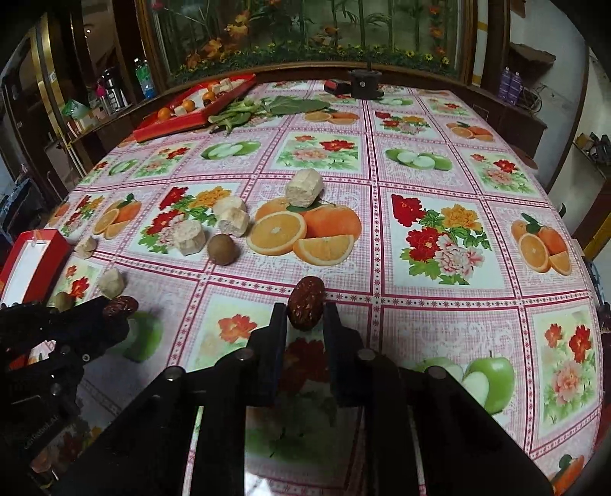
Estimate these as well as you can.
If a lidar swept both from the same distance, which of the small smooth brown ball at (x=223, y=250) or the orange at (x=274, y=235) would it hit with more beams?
The orange
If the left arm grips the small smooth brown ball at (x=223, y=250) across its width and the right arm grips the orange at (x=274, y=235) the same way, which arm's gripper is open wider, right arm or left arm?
Right arm
